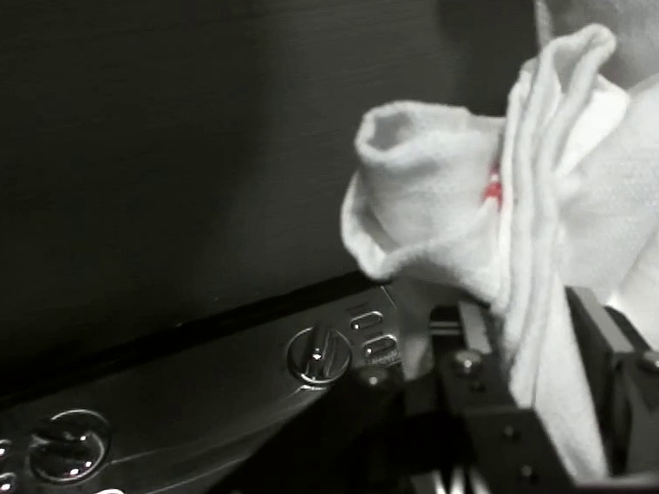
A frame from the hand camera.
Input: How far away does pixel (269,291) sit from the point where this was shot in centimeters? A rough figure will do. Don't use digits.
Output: Thirty-six centimetres.
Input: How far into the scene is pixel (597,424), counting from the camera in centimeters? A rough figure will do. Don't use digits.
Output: Thirteen centimetres.
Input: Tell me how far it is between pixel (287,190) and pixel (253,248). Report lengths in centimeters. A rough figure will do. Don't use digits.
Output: Four centimetres.
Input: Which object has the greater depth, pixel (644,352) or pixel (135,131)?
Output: Pixel (135,131).
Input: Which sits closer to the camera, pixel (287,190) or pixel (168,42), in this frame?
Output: Pixel (168,42).
